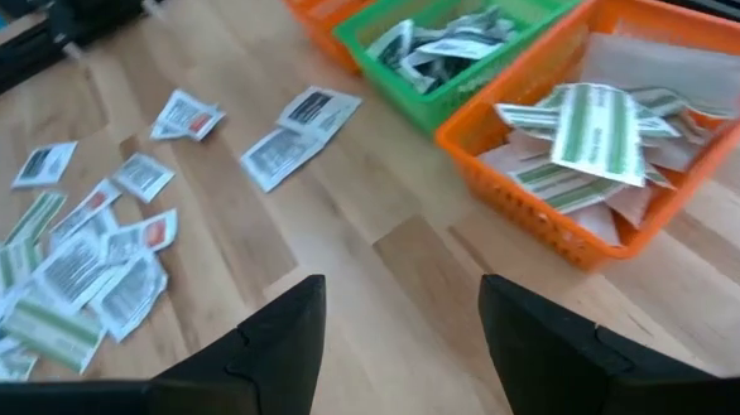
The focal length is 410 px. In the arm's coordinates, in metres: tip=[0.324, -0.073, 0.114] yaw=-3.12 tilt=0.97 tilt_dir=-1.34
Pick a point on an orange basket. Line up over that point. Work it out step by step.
Orange basket: at (624, 13)
Where the gripper would land: (459, 383)
Error right in the image ≈ 0.126 m
Error up in the image ≈ 0.193 m
Image right, in the arm's axes = (cos(yaw), sin(yaw)) = (cos(-3.12), sin(-3.12)) = (-1.000, -0.022)
Image up, in the arm's axes = (-sin(yaw), cos(yaw)) = (0.022, -1.000)
Move = error right * image right + error up * image up = 0.126 * (-1.000, -0.022) + 0.193 * (0.022, -1.000) = (-0.122, -0.196) m
New position = tip + move = (0.324, -0.073) + (-0.122, -0.196) = (0.202, -0.269) m
Length of the move = sqrt((-0.122)^2 + (-0.196)^2) = 0.231 m
Lined up to begin with (within 0.02 m)? 0.231 >= 0.02, so no
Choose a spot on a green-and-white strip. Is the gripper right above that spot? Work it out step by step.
Green-and-white strip: at (61, 334)
Where the gripper would land: (459, 383)
Error right in the image ≈ -0.268 m
Error up in the image ≈ 0.042 m
Image right, in the arm's axes = (cos(yaw), sin(yaw)) = (cos(-3.12), sin(-3.12)) = (-1.000, -0.022)
Image up, in the arm's axes = (-sin(yaw), cos(yaw)) = (0.022, -1.000)
Move = error right * image right + error up * image up = -0.268 * (-1.000, -0.022) + 0.042 * (0.022, -1.000) = (0.269, -0.036) m
New position = tip + move = (0.324, -0.073) + (0.269, -0.036) = (0.593, -0.109) m
Length of the move = sqrt(0.269^2 + (-0.036)^2) = 0.271 m
Lined up (within 0.02 m)? 0.271 >= 0.02, so no
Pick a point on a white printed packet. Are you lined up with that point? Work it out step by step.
White printed packet: at (142, 175)
Where the gripper would land: (459, 383)
Error right in the image ≈ -0.245 m
Error up in the image ≈ 0.176 m
Image right, in the arm's axes = (cos(yaw), sin(yaw)) = (cos(-3.12), sin(-3.12)) = (-1.000, -0.022)
Image up, in the arm's axes = (-sin(yaw), cos(yaw)) = (0.022, -1.000)
Move = error right * image right + error up * image up = -0.245 * (-1.000, -0.022) + 0.176 * (0.022, -1.000) = (0.249, -0.171) m
New position = tip + move = (0.324, -0.073) + (0.249, -0.171) = (0.573, -0.244) m
Length of the move = sqrt(0.249^2 + (-0.171)^2) = 0.302 m
Lined up (within 0.02 m)? 0.302 >= 0.02, so no
